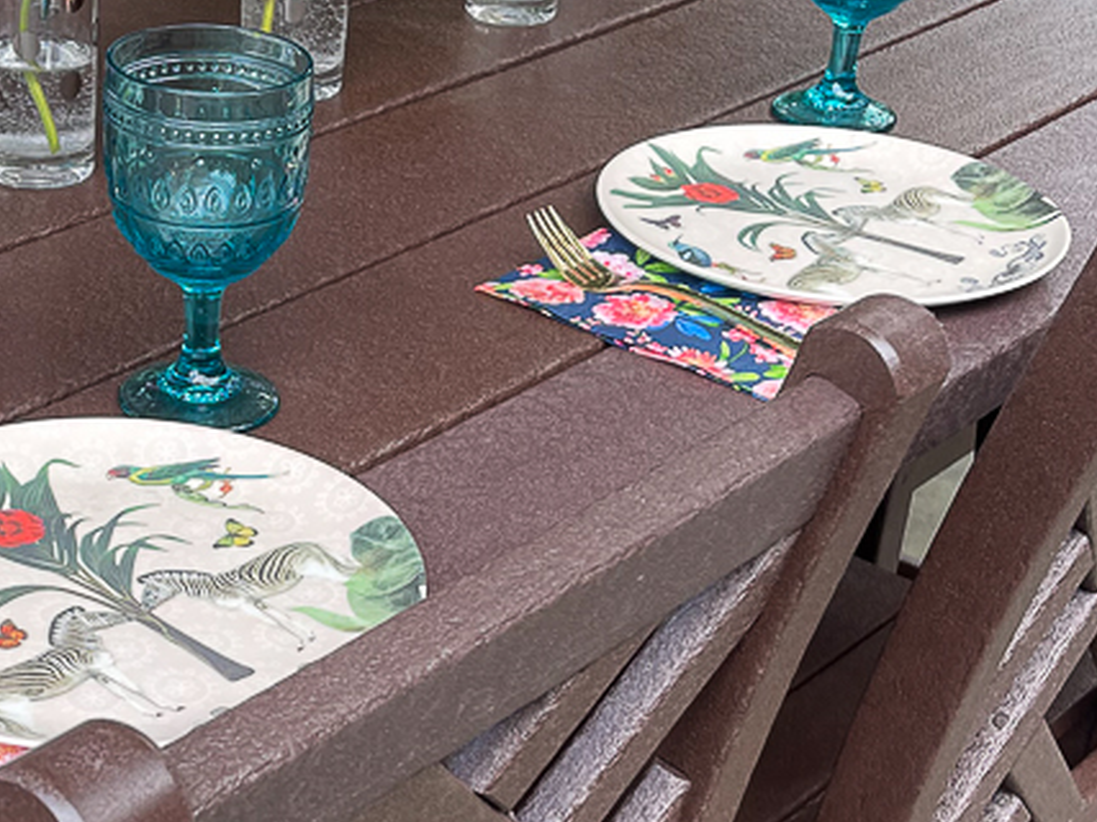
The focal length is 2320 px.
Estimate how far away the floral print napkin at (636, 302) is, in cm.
142.9
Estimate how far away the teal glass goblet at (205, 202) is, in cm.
122.9
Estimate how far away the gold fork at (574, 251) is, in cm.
150.7
